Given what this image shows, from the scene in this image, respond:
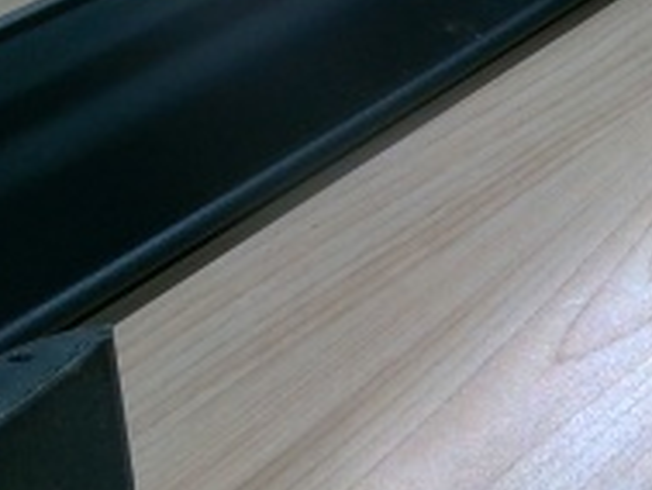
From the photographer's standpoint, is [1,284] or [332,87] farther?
[332,87]

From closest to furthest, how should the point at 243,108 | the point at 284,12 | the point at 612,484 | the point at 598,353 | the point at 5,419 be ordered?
the point at 5,419 → the point at 612,484 → the point at 598,353 → the point at 243,108 → the point at 284,12

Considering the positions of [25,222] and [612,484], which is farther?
[25,222]

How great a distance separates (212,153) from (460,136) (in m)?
0.10

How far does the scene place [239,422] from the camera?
212mm

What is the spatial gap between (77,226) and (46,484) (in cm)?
21.6

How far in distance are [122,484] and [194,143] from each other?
228mm

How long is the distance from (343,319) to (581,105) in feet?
0.46

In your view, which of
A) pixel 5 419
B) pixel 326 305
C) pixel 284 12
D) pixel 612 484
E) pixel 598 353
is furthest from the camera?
pixel 284 12

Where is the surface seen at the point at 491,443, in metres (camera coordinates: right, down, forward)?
(0.043, 0.051, 0.186)

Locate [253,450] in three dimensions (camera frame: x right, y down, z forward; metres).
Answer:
(-0.019, 0.056, 0.204)

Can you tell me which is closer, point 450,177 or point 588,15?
point 450,177

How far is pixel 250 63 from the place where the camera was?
35.4 centimetres

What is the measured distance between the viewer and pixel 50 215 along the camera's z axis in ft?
0.96

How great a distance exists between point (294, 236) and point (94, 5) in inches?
10.13

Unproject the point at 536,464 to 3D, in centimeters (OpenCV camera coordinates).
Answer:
(5.2, 5.4, 17.8)

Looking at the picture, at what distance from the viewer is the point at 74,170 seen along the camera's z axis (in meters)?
0.31

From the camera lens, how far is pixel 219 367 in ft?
0.76

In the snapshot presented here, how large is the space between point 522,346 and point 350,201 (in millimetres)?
98

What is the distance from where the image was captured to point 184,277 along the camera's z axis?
0.881 feet

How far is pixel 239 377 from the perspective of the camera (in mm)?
226

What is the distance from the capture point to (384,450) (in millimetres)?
193

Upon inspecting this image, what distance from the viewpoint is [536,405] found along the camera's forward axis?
0.630 feet
